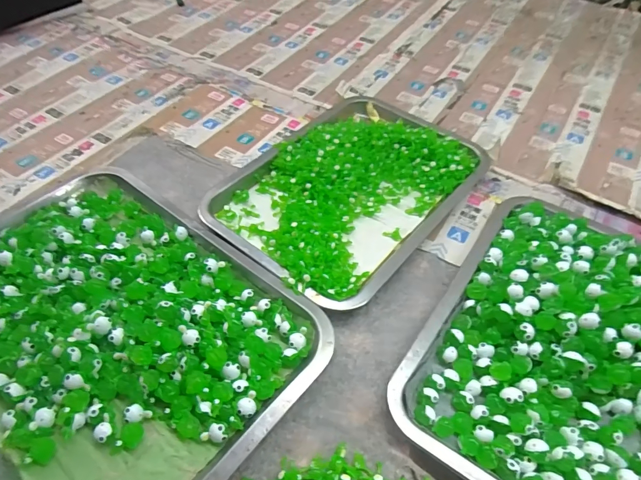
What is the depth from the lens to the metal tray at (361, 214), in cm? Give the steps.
Opposite edges: (413, 115), (268, 271)
Actual size across the view ≈ 24.2 cm
Size in pixels = √((413 - 268)² + (271 - 115)²) = 213 px
Focal length ≈ 400 px
Depth = focal length × actual size / size in pixels = 400 × 24.2 / 213 = 45.4 cm
